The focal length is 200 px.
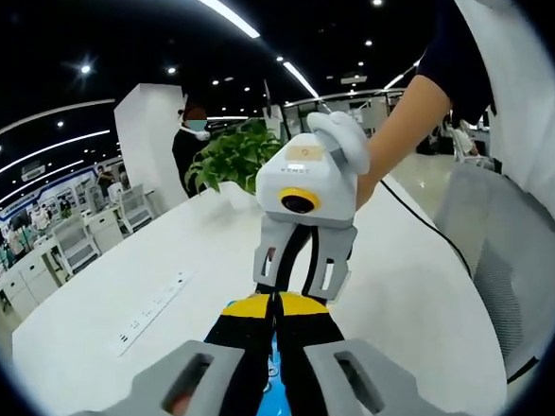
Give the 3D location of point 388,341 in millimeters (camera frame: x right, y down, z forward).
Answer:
(140, 169, 181)

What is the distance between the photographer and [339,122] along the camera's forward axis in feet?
0.399

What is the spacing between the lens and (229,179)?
0.667 meters

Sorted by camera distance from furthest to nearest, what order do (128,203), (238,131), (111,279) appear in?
(128,203) > (238,131) > (111,279)

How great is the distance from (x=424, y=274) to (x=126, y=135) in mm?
3982

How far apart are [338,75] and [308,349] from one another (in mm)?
5996

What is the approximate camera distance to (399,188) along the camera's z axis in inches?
24.73

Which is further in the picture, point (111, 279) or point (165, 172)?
point (165, 172)

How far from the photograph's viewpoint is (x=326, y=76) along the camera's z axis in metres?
4.465

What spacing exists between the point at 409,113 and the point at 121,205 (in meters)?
2.826

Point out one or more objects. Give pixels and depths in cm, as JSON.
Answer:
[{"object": "white counter", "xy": [109, 279], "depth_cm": 42.5}, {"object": "power strip", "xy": [150, 311], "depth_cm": 30.4}, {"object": "potted plant", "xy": [235, 161], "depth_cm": 66.9}]

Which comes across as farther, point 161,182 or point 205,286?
point 161,182

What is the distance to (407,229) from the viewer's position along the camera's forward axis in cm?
39.4

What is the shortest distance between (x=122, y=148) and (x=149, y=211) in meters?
1.574

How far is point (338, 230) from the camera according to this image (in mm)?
158

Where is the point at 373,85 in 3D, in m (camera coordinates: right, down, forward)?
(2.986, -3.722, 4.746)

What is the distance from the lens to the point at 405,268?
292 mm

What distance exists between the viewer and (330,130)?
0.412ft
